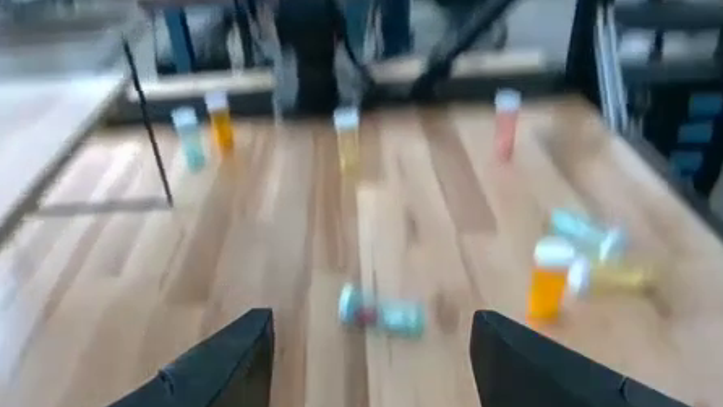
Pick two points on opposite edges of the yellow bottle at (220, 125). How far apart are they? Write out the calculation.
Real span: about 7.5 cm
Edges: (215, 93), (226, 154)
Span in the image = sqrt((226 - 215)^2 + (154 - 93)^2) = 62 px
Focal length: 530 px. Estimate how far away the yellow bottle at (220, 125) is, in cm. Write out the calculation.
Depth = focal length * real span / span in the image = 530 * 7.5 / 62 = 64.1 cm
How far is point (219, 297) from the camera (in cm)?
44.7
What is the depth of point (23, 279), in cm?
49.0
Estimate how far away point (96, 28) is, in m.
4.289
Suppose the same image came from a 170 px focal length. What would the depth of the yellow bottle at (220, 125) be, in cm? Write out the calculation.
Depth = focal length * real span / span in the image = 170 * 7.5 / 62 = 20.6 cm
